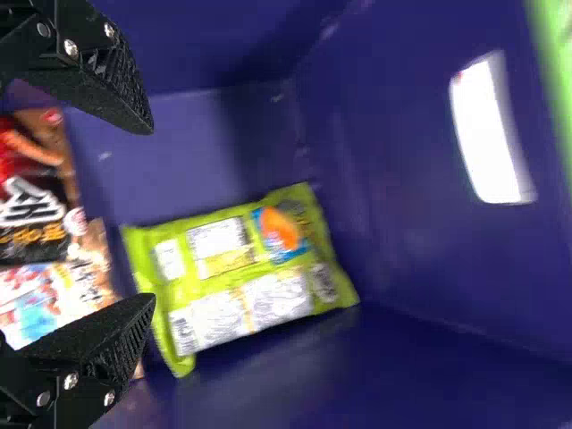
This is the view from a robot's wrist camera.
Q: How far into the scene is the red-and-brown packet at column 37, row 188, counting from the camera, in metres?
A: I'd say 0.327 m.
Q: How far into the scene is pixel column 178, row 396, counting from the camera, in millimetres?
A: Close to 316 mm.
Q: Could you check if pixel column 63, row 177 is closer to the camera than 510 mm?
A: Yes
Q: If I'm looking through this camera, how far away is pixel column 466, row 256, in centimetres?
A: Around 28.9 cm.
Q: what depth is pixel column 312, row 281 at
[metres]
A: Roughly 0.413 m from the viewpoint.
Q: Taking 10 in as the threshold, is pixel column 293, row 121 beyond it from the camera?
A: Yes
